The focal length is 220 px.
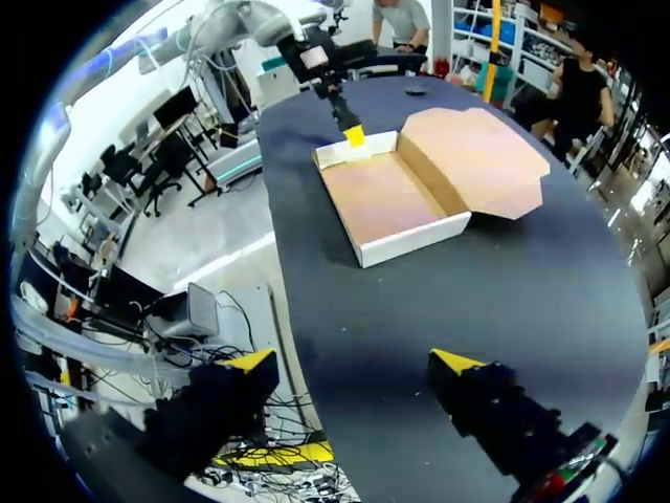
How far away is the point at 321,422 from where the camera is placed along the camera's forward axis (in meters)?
0.190

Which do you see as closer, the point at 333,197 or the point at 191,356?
the point at 333,197

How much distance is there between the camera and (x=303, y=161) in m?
0.367

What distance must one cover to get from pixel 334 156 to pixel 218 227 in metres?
1.426

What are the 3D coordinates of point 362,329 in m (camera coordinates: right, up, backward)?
(0.013, -0.065, -0.229)

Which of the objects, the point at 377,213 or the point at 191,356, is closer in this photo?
the point at 377,213

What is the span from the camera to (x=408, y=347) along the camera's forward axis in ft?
0.702

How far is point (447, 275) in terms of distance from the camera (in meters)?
0.242

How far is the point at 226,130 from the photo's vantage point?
1.215m

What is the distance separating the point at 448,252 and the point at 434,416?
7.60 inches

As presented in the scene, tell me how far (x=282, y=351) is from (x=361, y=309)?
78.8cm

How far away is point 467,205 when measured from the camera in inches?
9.07

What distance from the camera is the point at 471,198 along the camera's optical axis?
0.231m

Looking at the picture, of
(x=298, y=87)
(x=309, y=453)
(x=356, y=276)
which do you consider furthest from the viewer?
(x=298, y=87)

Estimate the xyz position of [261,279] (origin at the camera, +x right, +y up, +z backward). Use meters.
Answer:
(-0.491, -0.057, -1.140)

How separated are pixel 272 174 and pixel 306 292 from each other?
0.250 meters

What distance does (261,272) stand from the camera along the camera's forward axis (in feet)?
3.808

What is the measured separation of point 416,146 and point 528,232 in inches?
8.62

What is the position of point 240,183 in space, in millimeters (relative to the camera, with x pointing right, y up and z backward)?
(-917, 708, -1567)

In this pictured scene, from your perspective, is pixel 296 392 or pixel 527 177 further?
pixel 296 392

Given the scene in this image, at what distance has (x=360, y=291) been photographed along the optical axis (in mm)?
247

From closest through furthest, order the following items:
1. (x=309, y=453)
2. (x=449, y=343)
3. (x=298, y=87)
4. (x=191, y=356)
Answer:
1. (x=449, y=343)
2. (x=309, y=453)
3. (x=191, y=356)
4. (x=298, y=87)

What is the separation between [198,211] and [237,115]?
912 mm
